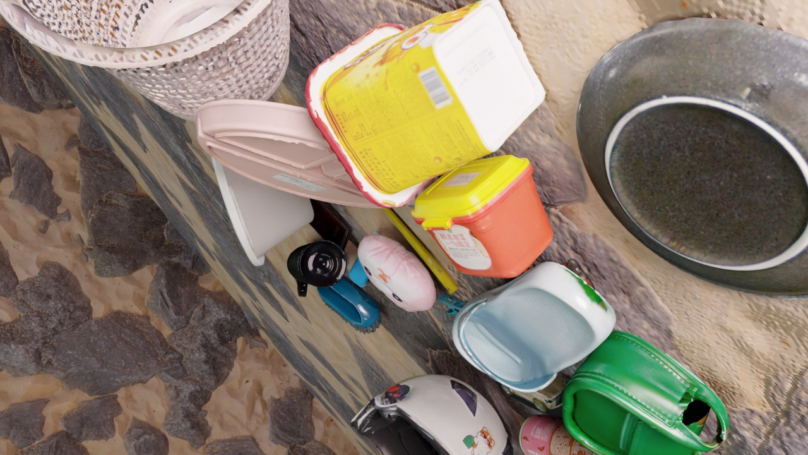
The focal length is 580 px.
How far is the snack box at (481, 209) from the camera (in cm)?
45.8
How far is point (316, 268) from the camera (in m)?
0.90
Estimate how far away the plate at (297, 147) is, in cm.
54.4
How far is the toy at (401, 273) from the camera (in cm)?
74.8
